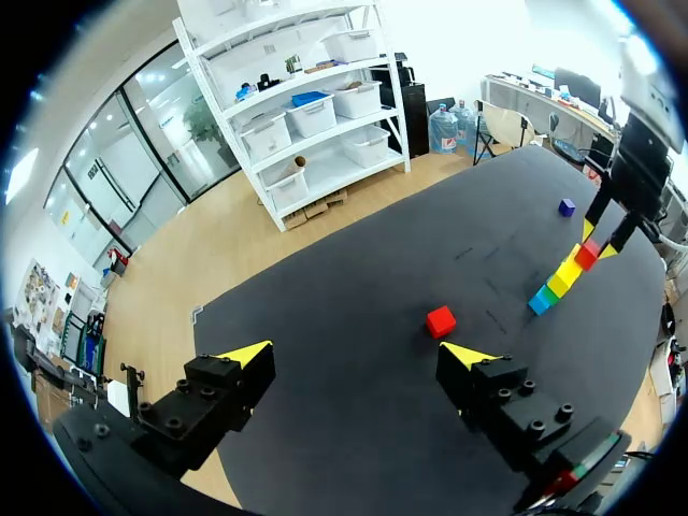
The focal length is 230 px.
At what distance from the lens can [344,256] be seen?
0.408 metres

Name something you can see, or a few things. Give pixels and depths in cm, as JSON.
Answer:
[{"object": "loose red cube", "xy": [440, 320], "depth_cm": 27.5}]

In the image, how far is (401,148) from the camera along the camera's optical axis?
161.6cm

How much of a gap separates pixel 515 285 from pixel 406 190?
1.407 metres

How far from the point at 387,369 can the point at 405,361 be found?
0.027 m

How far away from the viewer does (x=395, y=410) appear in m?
0.244

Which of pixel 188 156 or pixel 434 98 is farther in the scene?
pixel 188 156

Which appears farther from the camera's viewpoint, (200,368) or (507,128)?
(507,128)

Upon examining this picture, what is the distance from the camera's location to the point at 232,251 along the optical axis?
1585 millimetres

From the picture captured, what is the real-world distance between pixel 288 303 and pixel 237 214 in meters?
1.870

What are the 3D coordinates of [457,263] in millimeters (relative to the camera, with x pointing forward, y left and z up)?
(349, -171, -2)

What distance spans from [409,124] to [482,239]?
159.6 cm

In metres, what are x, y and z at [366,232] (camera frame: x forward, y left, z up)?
(0.431, -0.022, 0.057)

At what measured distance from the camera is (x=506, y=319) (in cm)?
27.4

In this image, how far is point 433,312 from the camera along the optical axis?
0.285m

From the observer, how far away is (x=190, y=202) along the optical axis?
2.390 meters

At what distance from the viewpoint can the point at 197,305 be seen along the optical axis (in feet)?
4.373
